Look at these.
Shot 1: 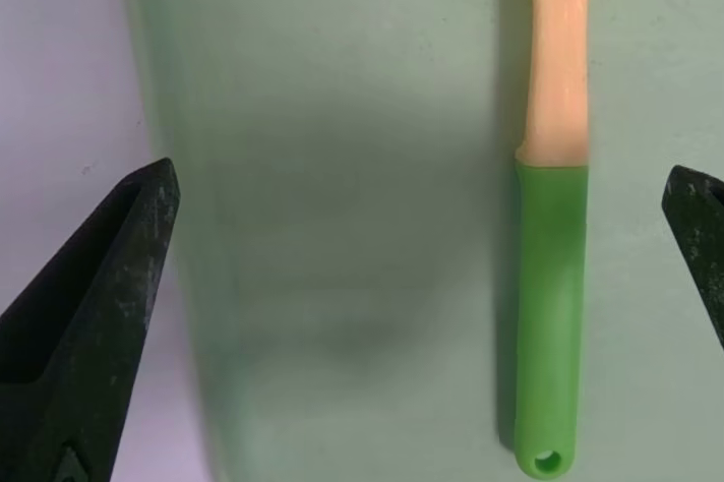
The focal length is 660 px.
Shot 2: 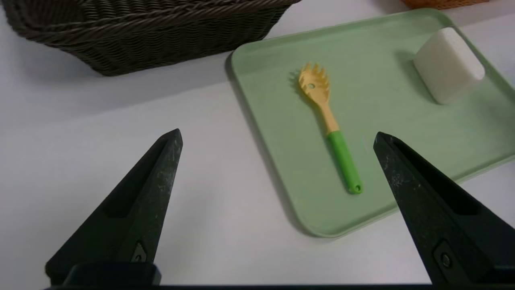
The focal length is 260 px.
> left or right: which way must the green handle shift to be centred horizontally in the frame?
left
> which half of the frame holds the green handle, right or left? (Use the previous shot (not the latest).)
right
